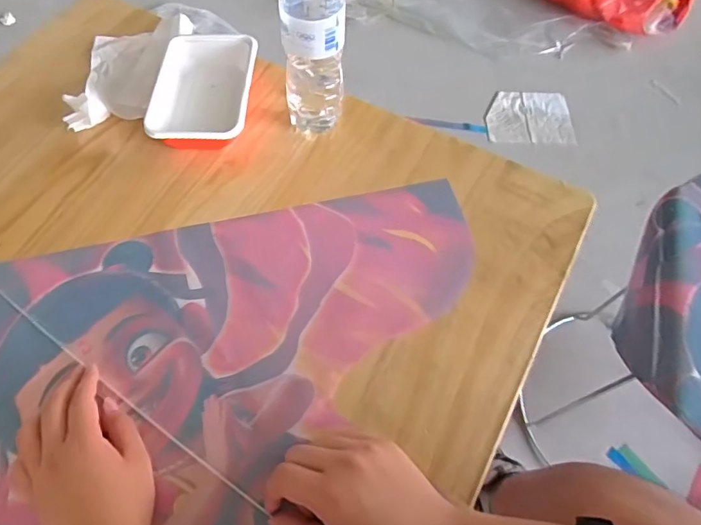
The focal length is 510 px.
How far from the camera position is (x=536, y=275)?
0.542 metres

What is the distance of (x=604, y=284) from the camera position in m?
1.059

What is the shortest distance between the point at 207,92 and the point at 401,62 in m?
1.003

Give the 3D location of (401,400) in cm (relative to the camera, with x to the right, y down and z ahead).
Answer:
(4.4, 12.3, 48.0)

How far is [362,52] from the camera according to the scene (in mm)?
1515

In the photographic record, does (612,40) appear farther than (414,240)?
Yes

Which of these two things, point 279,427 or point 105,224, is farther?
point 105,224

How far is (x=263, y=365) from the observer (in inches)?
18.69

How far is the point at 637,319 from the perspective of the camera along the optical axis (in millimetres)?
669

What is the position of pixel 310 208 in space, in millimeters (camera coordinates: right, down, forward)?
(-46, -61, 559)

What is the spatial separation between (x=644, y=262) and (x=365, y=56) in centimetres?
108.8

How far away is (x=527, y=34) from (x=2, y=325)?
142.3 cm

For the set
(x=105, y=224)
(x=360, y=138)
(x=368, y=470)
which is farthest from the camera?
(x=360, y=138)

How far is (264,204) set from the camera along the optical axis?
1.798 ft

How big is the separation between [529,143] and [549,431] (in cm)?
63.6

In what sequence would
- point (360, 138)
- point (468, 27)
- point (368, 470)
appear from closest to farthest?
point (368, 470) → point (360, 138) → point (468, 27)

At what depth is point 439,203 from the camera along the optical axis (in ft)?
1.886

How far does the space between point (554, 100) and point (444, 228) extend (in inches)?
35.70

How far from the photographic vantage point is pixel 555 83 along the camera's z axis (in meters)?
1.351

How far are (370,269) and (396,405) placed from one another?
0.133 metres

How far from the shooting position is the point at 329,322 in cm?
50.3

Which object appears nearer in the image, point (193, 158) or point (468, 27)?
point (193, 158)

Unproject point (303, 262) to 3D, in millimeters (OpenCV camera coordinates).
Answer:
(-50, -1, 524)
